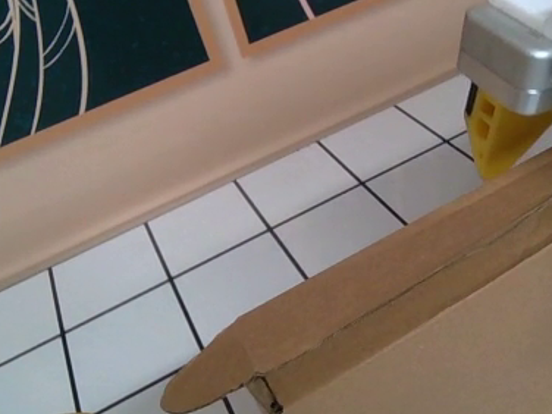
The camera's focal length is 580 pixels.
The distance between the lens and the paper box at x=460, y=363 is two hundred fifty-one millimetres.
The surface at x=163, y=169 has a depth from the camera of six hundred twenty-eight millimetres.
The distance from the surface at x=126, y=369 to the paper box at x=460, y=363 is two hundred ninety-four millimetres.
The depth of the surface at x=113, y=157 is six hundred three millimetres.
